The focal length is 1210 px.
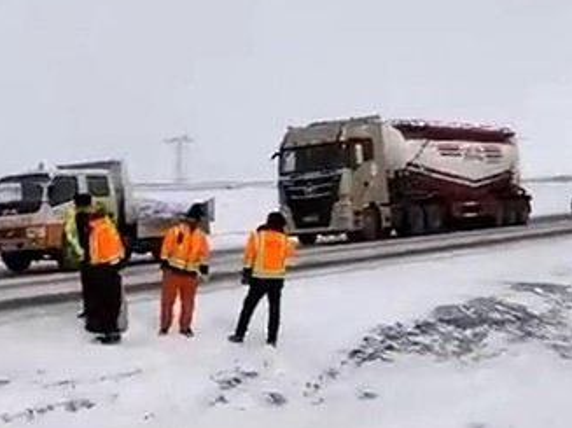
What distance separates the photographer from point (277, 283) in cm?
1414

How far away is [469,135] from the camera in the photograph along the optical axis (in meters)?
38.4

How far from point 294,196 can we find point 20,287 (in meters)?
13.3

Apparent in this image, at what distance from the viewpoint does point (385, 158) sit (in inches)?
1310

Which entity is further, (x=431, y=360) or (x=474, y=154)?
(x=474, y=154)

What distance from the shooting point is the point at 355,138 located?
3281 centimetres

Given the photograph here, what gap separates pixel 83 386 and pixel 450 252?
1627 centimetres

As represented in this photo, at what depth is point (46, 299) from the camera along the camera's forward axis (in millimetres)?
18288

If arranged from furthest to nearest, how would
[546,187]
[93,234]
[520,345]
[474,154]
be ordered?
[546,187] > [474,154] > [520,345] > [93,234]

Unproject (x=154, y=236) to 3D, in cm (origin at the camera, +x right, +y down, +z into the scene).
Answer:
(-285, 50, 2631)

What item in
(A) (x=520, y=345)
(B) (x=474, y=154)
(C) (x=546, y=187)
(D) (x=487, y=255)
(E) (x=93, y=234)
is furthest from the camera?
(C) (x=546, y=187)

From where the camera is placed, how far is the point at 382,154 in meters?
33.2

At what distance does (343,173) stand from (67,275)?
11121mm

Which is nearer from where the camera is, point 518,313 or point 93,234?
point 93,234

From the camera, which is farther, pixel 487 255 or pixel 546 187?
pixel 546 187

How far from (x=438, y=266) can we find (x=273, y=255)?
30.2ft

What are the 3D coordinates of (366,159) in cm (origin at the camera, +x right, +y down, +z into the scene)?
(216, -146, 3286)

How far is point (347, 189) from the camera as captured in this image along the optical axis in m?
32.3

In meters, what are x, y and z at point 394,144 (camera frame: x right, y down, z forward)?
(2.98, -1.93, 33.73)

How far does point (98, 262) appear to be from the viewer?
13642mm

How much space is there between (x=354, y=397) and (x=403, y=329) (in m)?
3.08

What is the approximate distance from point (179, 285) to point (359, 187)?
18.6 m

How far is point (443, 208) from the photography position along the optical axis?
3631 centimetres
